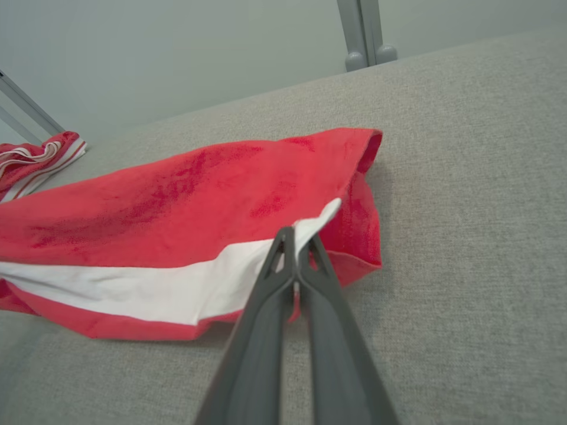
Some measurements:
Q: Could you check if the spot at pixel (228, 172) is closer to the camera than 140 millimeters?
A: Nope
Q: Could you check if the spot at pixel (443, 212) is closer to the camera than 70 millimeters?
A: Nope
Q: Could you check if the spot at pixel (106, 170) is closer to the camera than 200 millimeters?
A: Nope
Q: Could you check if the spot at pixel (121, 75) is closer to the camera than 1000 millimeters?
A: Yep
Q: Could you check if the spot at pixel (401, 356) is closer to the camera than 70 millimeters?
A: Nope
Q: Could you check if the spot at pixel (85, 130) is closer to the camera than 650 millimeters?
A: Nope
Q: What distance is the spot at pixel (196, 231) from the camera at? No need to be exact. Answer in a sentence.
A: It's about 185 millimeters away.
